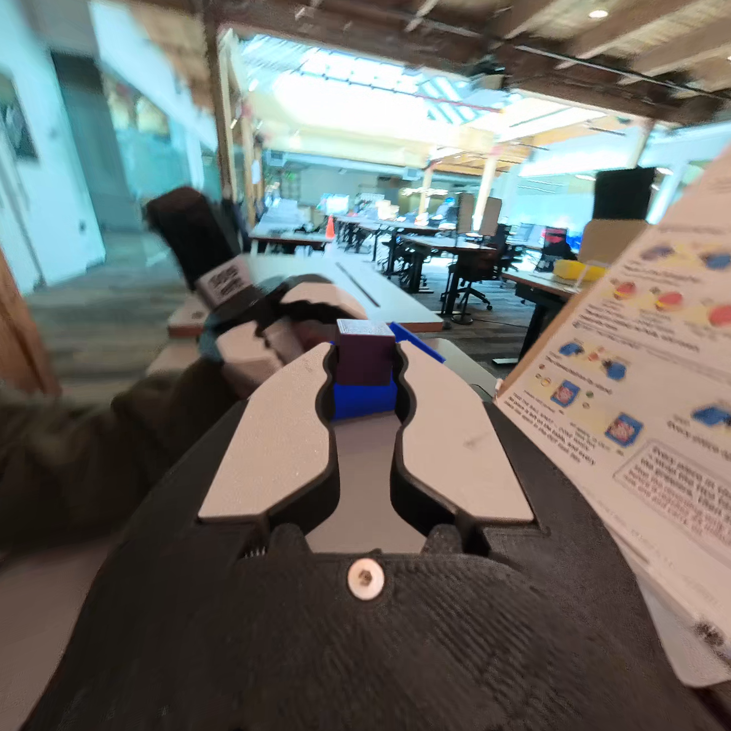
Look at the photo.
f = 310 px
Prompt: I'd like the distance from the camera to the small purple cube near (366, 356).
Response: around 136 mm

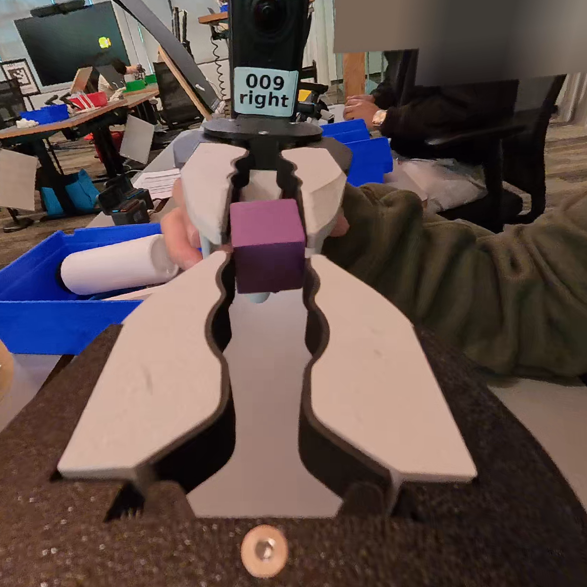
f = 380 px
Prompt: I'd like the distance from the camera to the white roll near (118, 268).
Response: around 552 mm

